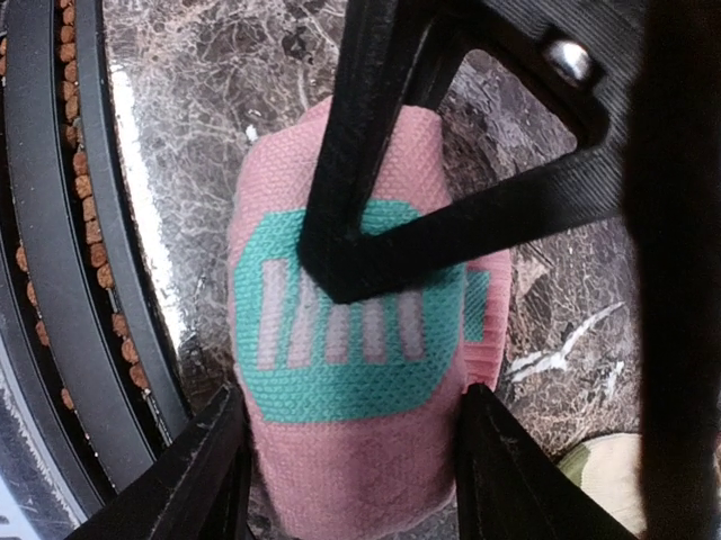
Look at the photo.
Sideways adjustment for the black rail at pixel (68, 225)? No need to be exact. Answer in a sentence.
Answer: The lateral shift required before the jaws line up with the black rail at pixel (68, 225) is 3 in left.
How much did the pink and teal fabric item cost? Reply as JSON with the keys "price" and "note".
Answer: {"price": null, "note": "The photo can't show what the item cost."}
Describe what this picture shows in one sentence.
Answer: Black gripper parts surround a folded pink knitted fabric item with a teal patch and pale stripes, on a dark marbled surface beside curved black strips with small brown pieces between them.
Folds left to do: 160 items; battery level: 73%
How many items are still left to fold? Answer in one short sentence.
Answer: There are 160 items left to fold.
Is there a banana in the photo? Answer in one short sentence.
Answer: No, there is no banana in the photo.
